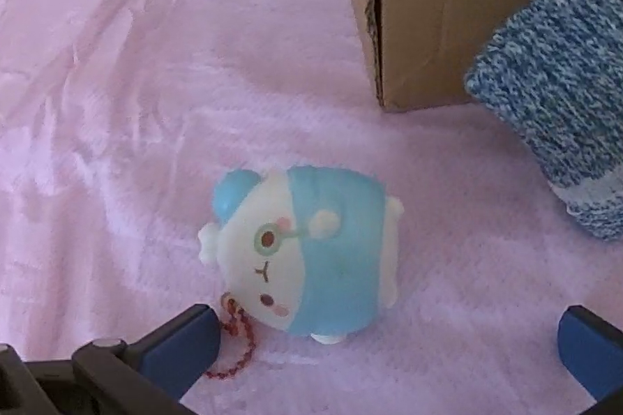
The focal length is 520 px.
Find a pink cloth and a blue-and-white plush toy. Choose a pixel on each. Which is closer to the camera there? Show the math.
Pink cloth: at (95, 65), depth ~ 19.9 cm
Blue-and-white plush toy: at (304, 245), depth ~ 11.6 cm
Comparison: 11.6 < 19.9
Closer: blue-and-white plush toy
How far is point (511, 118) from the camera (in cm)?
13.7
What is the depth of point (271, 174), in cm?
13.1
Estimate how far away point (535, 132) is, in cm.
13.8
